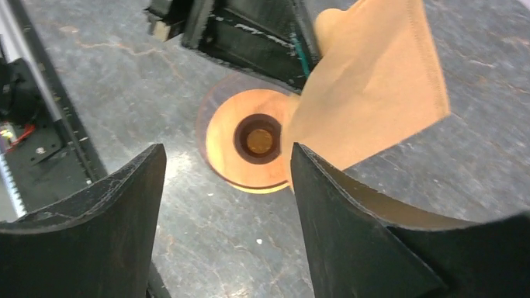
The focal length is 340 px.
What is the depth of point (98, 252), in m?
0.073
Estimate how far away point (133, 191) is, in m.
0.098
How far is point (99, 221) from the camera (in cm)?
7.4
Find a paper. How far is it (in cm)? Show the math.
Location: (374, 98)
Opposite edges: (323, 11), (393, 144)
Apparent span = √((393 − 323)² + (144 − 11)²) = 150 px
Physical span ≈ 7.7 cm
Distance from the camera = focal length × physical span / apparent span = 340 × 7.7 / 150 = 17.5 cm
